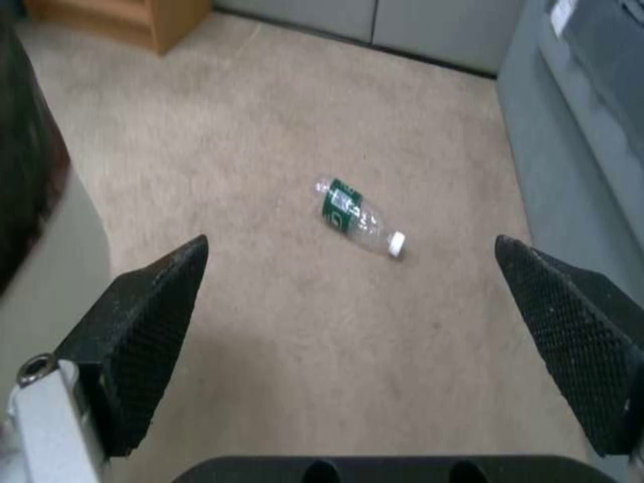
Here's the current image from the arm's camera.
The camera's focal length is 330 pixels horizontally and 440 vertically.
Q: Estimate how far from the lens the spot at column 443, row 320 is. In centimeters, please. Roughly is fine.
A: 54
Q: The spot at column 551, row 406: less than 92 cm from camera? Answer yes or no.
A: Yes.
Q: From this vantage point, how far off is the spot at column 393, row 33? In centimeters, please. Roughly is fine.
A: 114
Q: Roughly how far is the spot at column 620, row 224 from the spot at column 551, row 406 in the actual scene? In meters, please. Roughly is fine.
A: 0.21
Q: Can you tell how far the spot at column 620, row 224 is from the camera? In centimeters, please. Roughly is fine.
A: 43
